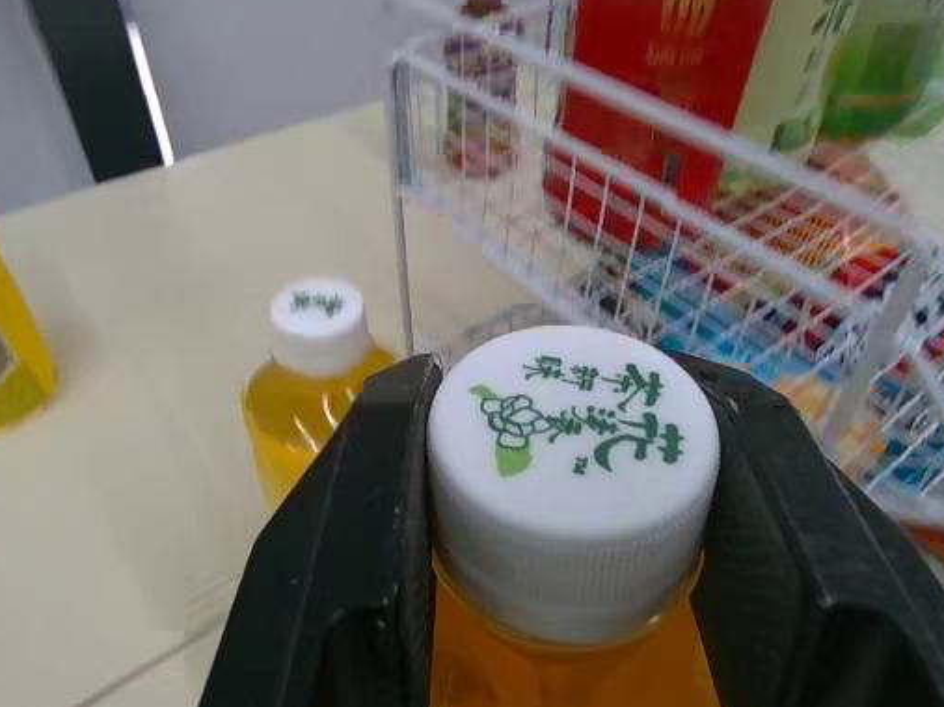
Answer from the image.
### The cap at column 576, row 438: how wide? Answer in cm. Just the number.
2.8

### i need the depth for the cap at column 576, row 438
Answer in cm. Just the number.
7.6

